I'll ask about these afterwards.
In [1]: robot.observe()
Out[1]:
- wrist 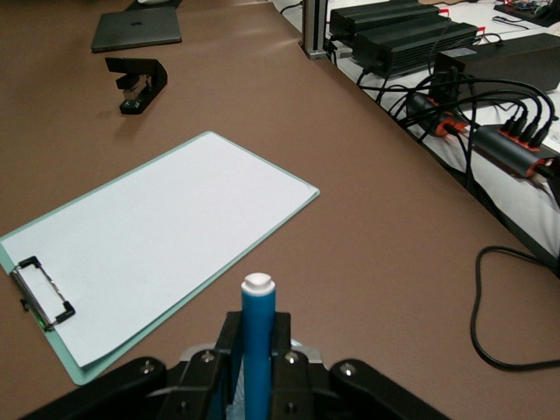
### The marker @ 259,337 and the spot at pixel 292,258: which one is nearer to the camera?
The marker @ 259,337 is closer to the camera.

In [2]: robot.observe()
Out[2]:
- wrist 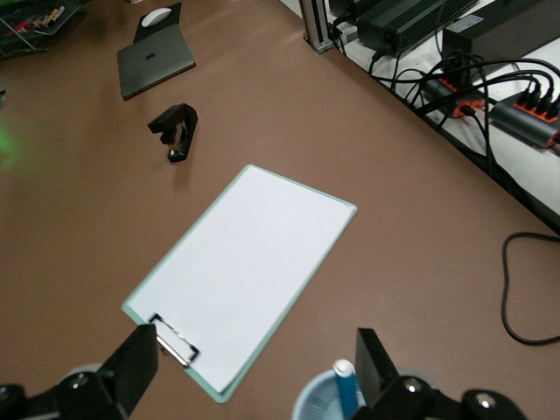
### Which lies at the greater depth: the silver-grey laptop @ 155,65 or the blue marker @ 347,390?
The silver-grey laptop, by depth.

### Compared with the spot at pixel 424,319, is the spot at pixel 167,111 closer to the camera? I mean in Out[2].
No

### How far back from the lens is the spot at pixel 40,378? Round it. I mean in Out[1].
Close to 11 inches.

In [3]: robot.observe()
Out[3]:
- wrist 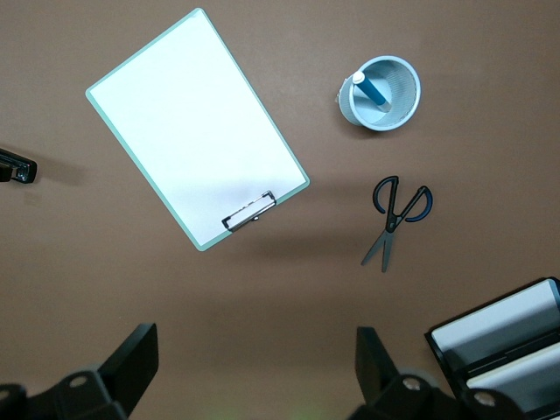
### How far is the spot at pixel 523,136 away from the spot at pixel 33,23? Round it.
They're about 30 inches apart.

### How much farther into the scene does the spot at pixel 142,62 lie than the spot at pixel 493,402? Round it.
It's 16 inches deeper.

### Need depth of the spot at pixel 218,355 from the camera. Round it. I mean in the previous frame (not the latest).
Estimated at 16 inches.

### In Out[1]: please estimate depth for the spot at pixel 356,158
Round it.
Around 19 inches.

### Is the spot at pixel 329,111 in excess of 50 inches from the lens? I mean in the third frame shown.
No

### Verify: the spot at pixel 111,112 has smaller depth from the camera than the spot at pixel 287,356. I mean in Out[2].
No

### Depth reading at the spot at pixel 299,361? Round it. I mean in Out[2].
I'd say 15 inches.

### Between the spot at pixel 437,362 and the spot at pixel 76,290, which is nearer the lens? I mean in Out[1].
The spot at pixel 437,362 is the nearer one.

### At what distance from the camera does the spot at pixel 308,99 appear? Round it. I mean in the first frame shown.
It's roughly 24 inches from the lens.

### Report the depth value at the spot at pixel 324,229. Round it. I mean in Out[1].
I'd estimate 15 inches.

